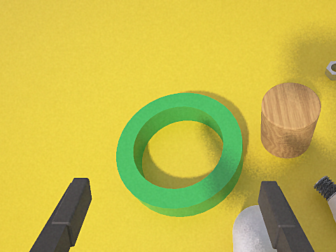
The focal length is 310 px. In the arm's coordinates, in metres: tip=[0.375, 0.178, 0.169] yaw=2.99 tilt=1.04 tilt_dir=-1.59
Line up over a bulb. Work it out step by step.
Bulb: pixel (250, 232)
Where the gripper would land, going straight down: (212, 246)
Error right in the image ~ 0.029 m
Error up in the image ~ 0.001 m
Image right, in the arm's axes = (cos(yaw), sin(yaw)) = (cos(2.99), sin(2.99)) = (-0.989, 0.151)
Image up, in the arm's axes = (-sin(yaw), cos(yaw)) = (-0.151, -0.989)
Move = error right * image right + error up * image up = 0.029 * (-0.989, 0.151) + 0.001 * (-0.151, -0.989) = (-0.029, 0.003) m
New position = tip + move = (0.375, 0.178) + (-0.029, 0.003) = (0.346, 0.181) m
Length of the move = sqrt((-0.029)**2 + 0.003**2) = 0.029 m
Lined up before the move (within 0.02 m)? 0.029 >= 0.02, so no
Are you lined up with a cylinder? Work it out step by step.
Cylinder: pixel (288, 119)
Where the gripper would land, going straight down: (212, 246)
Error right in the image ~ 0.063 m
Error up in the image ~ 0.074 m
Image right, in the arm's axes = (cos(yaw), sin(yaw)) = (cos(2.99), sin(2.99)) = (-0.989, 0.151)
Image up, in the arm's axes = (-sin(yaw), cos(yaw)) = (-0.151, -0.989)
Move = error right * image right + error up * image up = 0.063 * (-0.989, 0.151) + 0.074 * (-0.151, -0.989) = (-0.073, -0.064) m
New position = tip + move = (0.375, 0.178) + (-0.073, -0.064) = (0.302, 0.114) m
Length of the move = sqrt((-0.073)**2 + (-0.064)**2) = 0.097 m
Lined up (within 0.02 m)? 0.097 >= 0.02, so no
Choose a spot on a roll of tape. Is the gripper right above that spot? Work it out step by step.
Roll of tape: pixel (164, 117)
Where the gripper would land, going straight down: (212, 246)
Error right in the image ~ -0.037 m
Error up in the image ~ 0.111 m
Image right, in the arm's axes = (cos(yaw), sin(yaw)) = (cos(2.99), sin(2.99)) = (-0.989, 0.151)
Image up, in the arm's axes = (-sin(yaw), cos(yaw)) = (-0.151, -0.989)
Move = error right * image right + error up * image up = -0.037 * (-0.989, 0.151) + 0.111 * (-0.151, -0.989) = (0.020, -0.115) m
New position = tip + move = (0.375, 0.178) + (0.020, -0.115) = (0.395, 0.063) m
Length of the move = sqrt(0.020**2 + (-0.115)**2) = 0.117 m
Lined up (within 0.02 m)? 0.117 >= 0.02, so no
